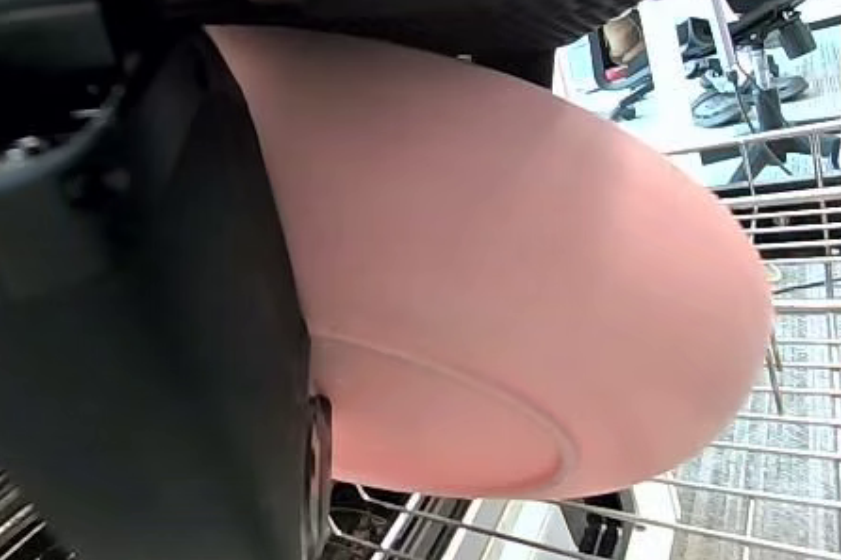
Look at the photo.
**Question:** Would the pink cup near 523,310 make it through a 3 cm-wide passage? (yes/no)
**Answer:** no

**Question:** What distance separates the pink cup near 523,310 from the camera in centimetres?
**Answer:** 8.9 cm, roughly.

